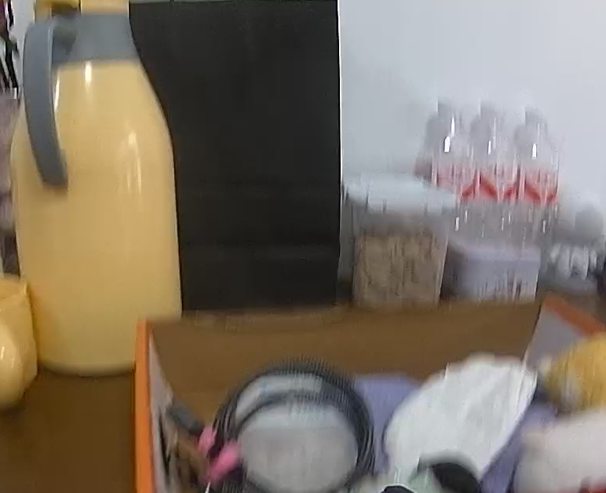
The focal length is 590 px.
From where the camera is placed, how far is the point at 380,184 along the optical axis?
665mm

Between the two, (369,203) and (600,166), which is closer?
(369,203)

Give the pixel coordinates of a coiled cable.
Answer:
(300, 426)

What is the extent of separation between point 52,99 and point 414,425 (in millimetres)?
317

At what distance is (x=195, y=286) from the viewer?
1.986 ft

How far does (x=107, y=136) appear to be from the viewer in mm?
424

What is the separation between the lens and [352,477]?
288 millimetres

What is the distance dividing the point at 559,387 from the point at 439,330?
13.0 cm

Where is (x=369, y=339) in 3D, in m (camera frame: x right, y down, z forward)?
(0.050, 0.068, 0.433)

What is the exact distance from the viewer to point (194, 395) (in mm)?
408

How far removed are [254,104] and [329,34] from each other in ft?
0.341

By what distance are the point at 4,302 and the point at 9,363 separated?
62 mm

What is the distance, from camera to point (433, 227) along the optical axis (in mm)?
615

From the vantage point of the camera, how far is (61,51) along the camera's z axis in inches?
16.23

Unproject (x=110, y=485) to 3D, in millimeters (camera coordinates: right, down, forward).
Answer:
(-113, 141, 314)

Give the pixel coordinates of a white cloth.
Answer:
(469, 408)

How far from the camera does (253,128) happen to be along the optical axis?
58.4 cm

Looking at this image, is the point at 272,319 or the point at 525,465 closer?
the point at 525,465

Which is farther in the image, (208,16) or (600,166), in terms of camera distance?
(600,166)
